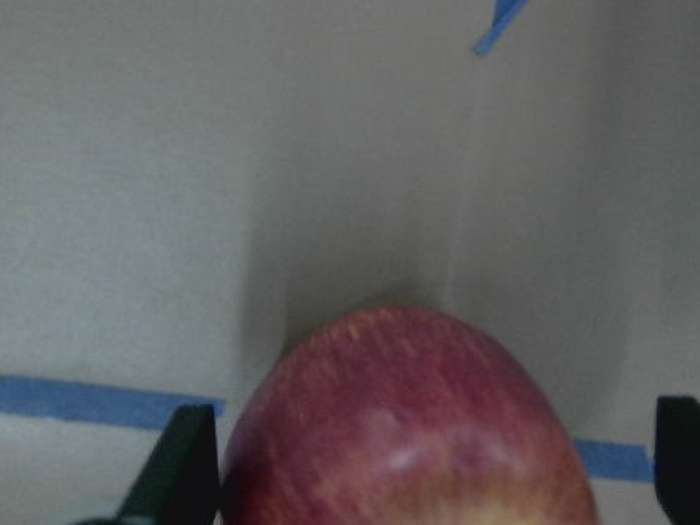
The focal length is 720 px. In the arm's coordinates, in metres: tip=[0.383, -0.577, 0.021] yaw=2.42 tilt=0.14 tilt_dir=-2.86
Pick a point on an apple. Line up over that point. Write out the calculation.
Apple: at (397, 420)
Going straight down, the gripper lands at: (430, 415)
Offset right in the picture ~ -0.009 m
Offset up in the picture ~ 0.009 m
Picture right, in the arm's axes = (cos(yaw), sin(yaw)) = (cos(2.42), sin(2.42)) = (-0.751, 0.661)
Picture up, in the arm's axes = (-sin(yaw), cos(yaw)) = (-0.661, -0.751)
Move = offset right * picture right + offset up * picture up = -0.009 * (-0.751, 0.661) + 0.009 * (-0.661, -0.751) = (0.001, -0.013) m
Goal = tip + move = (0.383, -0.577) + (0.001, -0.013) = (0.384, -0.590) m
Distance to move = sqrt(0.001**2 + (-0.013)**2) = 0.013 m
Lined up to begin with (within 0.02 m)? 0.013 < 0.02, so yes
